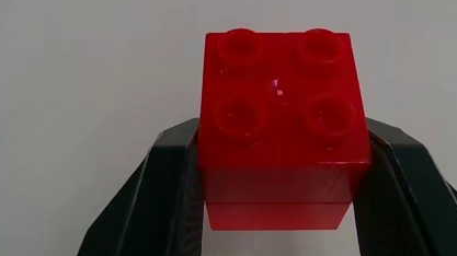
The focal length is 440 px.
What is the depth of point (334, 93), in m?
0.082
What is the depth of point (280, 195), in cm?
8.6
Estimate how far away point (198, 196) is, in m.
0.079
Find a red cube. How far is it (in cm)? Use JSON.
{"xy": [284, 147], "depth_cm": 7.7}
